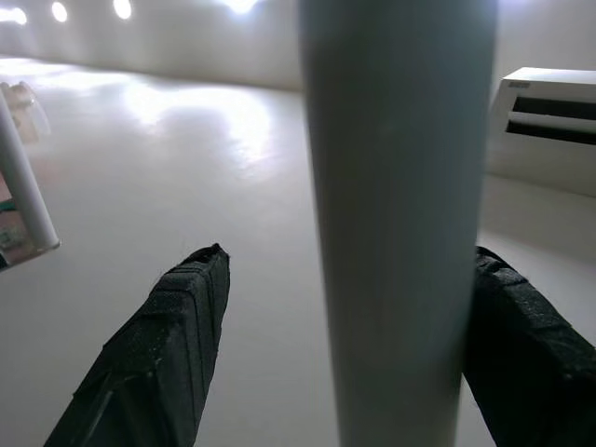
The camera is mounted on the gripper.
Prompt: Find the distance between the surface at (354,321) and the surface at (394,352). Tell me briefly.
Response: They're about 0.4 inches apart.

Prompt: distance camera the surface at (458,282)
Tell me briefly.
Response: Around 2.8 inches.

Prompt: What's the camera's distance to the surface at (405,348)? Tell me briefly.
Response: It's 2.9 inches away.

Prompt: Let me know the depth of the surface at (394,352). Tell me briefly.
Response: Somewhere near 2.9 inches.

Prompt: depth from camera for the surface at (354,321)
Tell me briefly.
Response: 3.0 inches from the camera.

